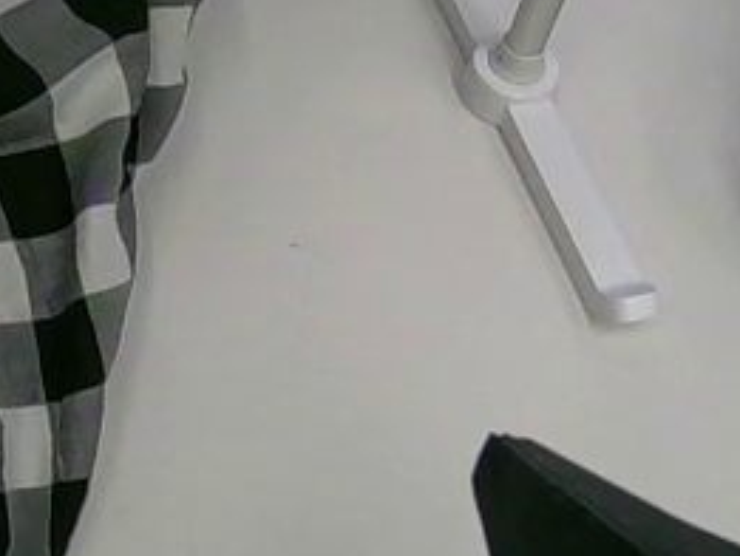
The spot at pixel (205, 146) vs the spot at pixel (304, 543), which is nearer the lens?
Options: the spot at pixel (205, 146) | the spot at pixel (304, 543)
the spot at pixel (304, 543)
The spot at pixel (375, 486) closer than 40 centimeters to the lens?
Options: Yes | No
No
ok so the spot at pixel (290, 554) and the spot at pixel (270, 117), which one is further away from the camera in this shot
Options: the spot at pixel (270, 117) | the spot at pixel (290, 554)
the spot at pixel (270, 117)
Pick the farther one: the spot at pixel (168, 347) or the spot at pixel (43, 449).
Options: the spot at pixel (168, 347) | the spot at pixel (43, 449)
the spot at pixel (168, 347)
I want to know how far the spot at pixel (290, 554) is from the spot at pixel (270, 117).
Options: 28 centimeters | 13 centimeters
28 centimeters
